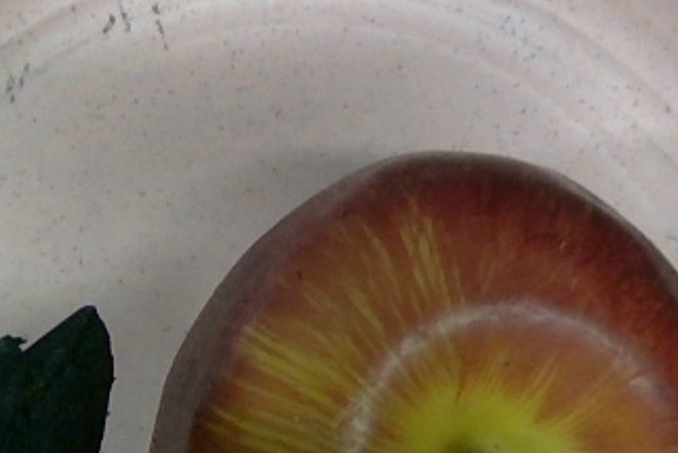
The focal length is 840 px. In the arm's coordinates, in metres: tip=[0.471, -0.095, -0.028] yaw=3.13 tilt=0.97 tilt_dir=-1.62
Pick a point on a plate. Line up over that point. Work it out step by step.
Plate: pixel (53, 108)
Spot straight below the gripper: (458, 338)
Gap right in the image ≈ -0.070 m
Gap up in the image ≈ 0.056 m
Image right, in the arm's axes = (cos(yaw), sin(yaw)) = (cos(3.13), sin(3.13)) = (-1.000, 0.012)
Image up, in the arm's axes = (-sin(yaw), cos(yaw)) = (-0.012, -1.000)
Move = gap right · image right + gap up · image up = -0.070 · (-1.000, 0.012) + 0.056 · (-0.012, -1.000) = (0.069, -0.057) m
Goal = tip + move = (0.471, -0.095) + (0.069, -0.057) = (0.540, -0.152) m
Length of the move = √(0.069² + (-0.057)²) = 0.089 m
Lined up to begin with (within 0.02 m)? 0.089 ≥ 0.02, so no
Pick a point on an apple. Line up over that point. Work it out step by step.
Apple: pixel (455, 441)
Spot straight below the gripper: (458, 338)
Gap right in the image ≈ -0.002 m
Gap up in the image ≈ -0.013 m
Image right, in the arm's axes = (cos(yaw), sin(yaw)) = (cos(3.13), sin(3.13)) = (-1.000, 0.012)
Image up, in the arm's axes = (-sin(yaw), cos(yaw)) = (-0.012, -1.000)
Move = gap right · image right + gap up · image up = -0.002 · (-1.000, 0.012) + (-0.013) · (-0.012, -1.000) = (0.002, 0.013) m
Goal = tip + move = (0.471, -0.095) + (0.002, 0.013) = (0.473, -0.082) m
Length of the move = √(0.002² + 0.013²) = 0.013 m
Lined up to begin with (within 0.02 m)? 0.013 < 0.02, so yes
